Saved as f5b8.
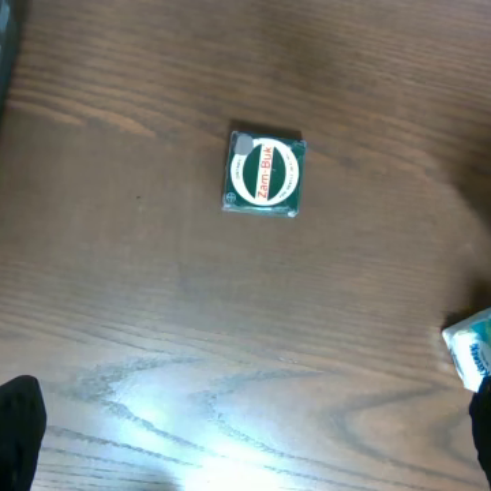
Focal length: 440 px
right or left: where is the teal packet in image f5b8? Right.
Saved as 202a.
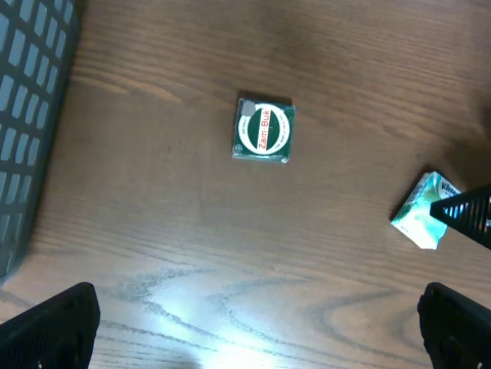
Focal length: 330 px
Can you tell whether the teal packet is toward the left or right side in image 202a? Right.
